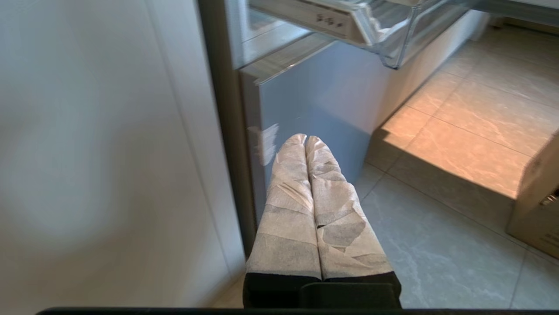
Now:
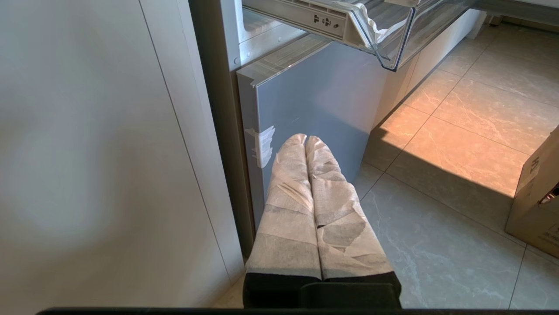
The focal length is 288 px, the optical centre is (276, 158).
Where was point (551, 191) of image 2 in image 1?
[552, 193]
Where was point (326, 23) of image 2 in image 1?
[330, 22]
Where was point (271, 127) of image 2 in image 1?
[275, 125]
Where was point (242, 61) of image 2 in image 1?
[245, 60]
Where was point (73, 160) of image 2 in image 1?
[81, 155]
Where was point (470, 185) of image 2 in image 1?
[471, 186]
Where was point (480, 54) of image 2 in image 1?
[483, 56]
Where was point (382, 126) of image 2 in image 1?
[384, 127]
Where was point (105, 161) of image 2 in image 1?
[111, 156]
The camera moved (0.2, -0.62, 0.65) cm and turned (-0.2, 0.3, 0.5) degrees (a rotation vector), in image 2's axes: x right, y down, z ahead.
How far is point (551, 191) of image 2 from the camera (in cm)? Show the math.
Match in image 1: (552, 193)
Lens distortion: small
Corrected for the turn = (552, 193) rotated by (0.2, -0.3, -0.5) degrees = (549, 189)
Disparity in x = 549 - 551 = -2 px, too small to triangulate
Depth by eye ≈ 95.2 cm
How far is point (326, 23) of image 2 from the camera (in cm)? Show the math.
Match in image 1: (330, 22)
Lens distortion: small
Corrected for the turn = (330, 22) rotated by (0.2, -0.3, -0.5) degrees = (327, 20)
Disparity in y = 20 - 23 = -3 px, too small to triangulate
Depth by eye ≈ 39.6 cm
